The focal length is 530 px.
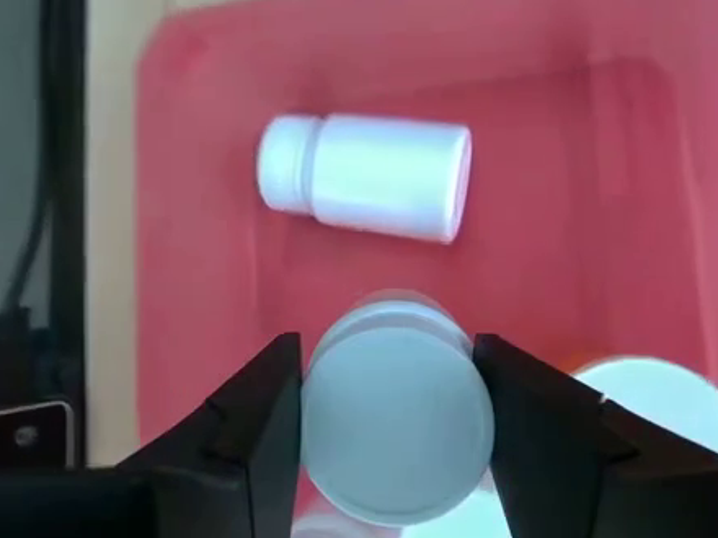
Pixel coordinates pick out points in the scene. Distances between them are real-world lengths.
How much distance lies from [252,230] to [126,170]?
7.6 centimetres

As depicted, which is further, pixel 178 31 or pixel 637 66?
pixel 178 31

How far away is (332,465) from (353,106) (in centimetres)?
16.5

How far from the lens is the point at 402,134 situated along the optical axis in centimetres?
17.8

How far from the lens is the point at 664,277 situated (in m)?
0.189

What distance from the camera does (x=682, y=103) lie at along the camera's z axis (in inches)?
7.54

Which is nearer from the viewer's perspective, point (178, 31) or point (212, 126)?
point (212, 126)

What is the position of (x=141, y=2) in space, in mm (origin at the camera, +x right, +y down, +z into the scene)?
(-109, -133, 258)

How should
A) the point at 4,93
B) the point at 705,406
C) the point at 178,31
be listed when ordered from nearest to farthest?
1. the point at 705,406
2. the point at 178,31
3. the point at 4,93

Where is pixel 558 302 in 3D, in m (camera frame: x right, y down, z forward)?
(0.074, 0.012, 0.197)

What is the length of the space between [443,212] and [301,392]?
9.9cm

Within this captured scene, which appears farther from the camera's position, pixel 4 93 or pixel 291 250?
pixel 4 93

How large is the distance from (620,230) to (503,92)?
0.069 m

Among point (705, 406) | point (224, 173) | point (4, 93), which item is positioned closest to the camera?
point (705, 406)

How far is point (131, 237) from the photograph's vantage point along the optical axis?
0.249 meters

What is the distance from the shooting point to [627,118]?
0.642 feet

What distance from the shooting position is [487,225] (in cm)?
20.6

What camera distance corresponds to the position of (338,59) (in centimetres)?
22.7

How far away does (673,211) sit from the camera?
0.190 m

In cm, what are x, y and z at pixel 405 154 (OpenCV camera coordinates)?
(1.5, -3.8, 17.5)

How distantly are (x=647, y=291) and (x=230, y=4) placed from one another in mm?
214

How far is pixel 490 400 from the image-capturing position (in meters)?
0.091

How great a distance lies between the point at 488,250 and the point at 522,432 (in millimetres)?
131
